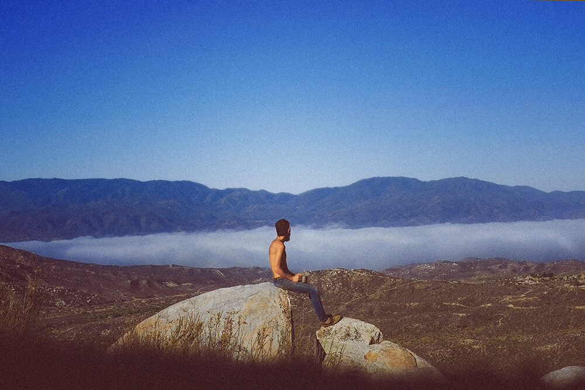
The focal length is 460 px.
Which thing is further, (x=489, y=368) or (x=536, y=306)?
(x=536, y=306)

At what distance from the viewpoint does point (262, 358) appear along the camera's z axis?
23.7 feet

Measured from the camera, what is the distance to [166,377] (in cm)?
532

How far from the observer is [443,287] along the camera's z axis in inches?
1264

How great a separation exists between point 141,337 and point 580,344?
1382 centimetres

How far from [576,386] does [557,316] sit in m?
13.3

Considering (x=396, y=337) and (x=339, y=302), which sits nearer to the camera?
(x=396, y=337)

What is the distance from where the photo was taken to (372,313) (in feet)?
91.8

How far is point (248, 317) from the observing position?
28.3ft

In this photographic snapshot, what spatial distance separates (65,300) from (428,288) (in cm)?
5114

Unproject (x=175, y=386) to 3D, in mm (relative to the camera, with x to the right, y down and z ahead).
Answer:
(-1296, 2114, 5117)

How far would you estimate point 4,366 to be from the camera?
5.29m

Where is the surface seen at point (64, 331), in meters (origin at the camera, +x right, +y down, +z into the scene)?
(-15.39, 9.25, 31.28)

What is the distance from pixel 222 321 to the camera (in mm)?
8828

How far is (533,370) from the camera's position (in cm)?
1166

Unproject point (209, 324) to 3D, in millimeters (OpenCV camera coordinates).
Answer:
(-1310, 2031, 7277)

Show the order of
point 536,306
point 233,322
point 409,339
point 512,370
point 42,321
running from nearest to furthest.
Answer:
point 233,322 → point 512,370 → point 409,339 → point 536,306 → point 42,321

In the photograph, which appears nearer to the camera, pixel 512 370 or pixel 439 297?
pixel 512 370

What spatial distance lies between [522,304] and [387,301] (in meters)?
8.70

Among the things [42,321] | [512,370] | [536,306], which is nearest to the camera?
[512,370]

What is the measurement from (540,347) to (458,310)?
956 centimetres

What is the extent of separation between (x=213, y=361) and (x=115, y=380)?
4.78 ft

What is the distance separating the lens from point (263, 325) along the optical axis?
27.7ft
